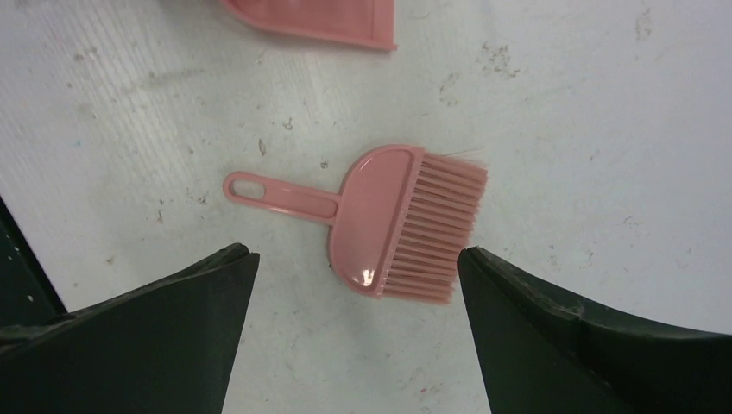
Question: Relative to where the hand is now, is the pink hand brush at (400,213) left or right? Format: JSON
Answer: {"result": "right"}

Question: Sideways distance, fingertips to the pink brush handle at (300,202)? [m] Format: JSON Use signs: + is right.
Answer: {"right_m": -0.042}

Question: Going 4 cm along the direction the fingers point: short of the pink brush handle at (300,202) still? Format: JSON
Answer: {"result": true}

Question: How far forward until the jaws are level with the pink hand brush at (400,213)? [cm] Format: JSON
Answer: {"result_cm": 10.0}

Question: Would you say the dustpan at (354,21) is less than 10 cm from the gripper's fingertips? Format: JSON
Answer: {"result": false}

